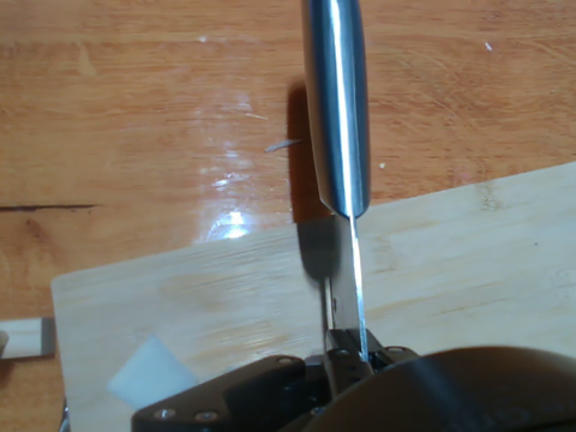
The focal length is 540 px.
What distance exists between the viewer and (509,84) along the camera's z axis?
1.109 ft

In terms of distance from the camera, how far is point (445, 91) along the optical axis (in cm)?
33.5

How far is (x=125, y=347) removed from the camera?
27.3 cm

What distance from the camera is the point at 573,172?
30.8cm

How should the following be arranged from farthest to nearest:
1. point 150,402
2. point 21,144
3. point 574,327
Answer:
point 21,144 > point 574,327 > point 150,402

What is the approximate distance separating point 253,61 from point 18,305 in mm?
196

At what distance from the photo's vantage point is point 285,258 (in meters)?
0.290

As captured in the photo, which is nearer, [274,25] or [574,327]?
[574,327]

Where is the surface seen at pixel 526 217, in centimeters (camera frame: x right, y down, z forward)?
(12.8, 0.1, 30.1)

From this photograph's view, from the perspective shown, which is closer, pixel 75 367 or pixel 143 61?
pixel 75 367

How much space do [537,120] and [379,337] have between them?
16.4cm

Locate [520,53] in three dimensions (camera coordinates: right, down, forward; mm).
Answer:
(142, -100, 343)

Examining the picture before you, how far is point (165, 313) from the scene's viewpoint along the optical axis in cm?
27.9

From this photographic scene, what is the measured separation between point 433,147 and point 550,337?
0.120m

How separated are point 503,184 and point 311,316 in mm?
127

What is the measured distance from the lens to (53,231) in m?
0.302

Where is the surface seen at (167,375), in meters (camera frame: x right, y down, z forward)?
(-0.061, 0.080, 0.270)

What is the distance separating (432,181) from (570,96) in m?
0.102

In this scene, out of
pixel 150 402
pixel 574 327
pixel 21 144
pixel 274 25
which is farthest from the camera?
pixel 274 25

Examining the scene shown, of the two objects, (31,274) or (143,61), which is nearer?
(31,274)

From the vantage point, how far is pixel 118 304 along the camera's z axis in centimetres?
27.8

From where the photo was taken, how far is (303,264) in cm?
28.9

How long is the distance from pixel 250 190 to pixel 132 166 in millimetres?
70
